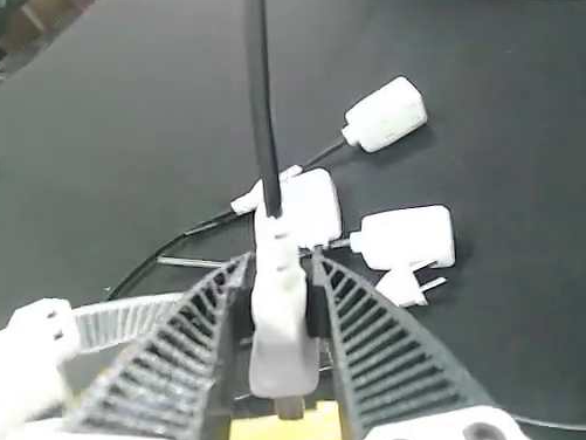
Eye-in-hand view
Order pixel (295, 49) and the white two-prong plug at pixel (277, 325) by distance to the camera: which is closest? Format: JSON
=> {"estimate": "white two-prong plug at pixel (277, 325)"}
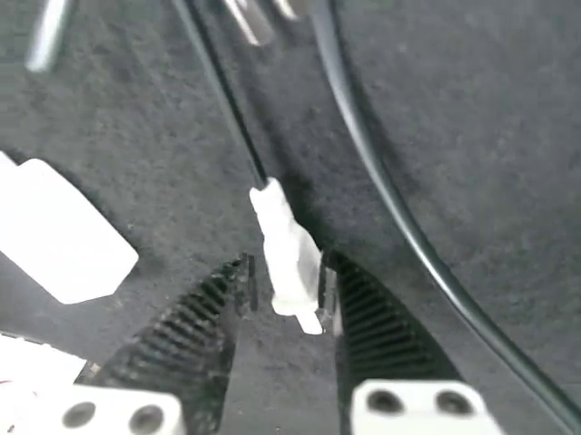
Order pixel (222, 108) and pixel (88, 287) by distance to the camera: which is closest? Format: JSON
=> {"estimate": "pixel (222, 108)"}
